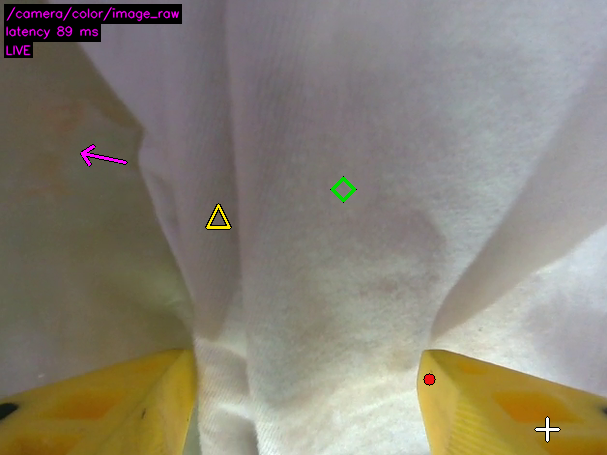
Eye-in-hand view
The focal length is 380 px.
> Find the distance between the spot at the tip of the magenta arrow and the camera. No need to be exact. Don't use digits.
Seventy-three millimetres
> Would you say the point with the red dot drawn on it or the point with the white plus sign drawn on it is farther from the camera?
The point with the red dot drawn on it
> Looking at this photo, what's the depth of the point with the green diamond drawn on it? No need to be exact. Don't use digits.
Eighty-seven millimetres
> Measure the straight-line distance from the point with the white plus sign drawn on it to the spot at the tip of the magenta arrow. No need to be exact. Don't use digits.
Ninety-four millimetres
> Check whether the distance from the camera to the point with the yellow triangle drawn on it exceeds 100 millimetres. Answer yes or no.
No
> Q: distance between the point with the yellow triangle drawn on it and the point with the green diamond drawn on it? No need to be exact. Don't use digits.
Twenty-eight millimetres
